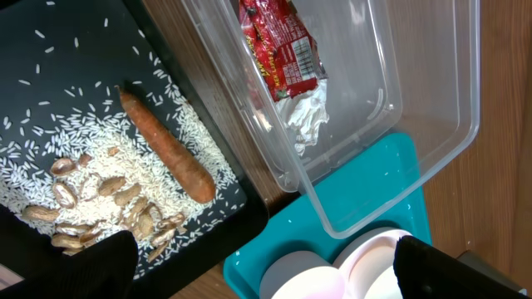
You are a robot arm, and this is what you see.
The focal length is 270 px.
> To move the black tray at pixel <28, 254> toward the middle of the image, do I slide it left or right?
Right
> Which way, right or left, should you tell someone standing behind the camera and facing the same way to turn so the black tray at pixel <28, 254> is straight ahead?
Left
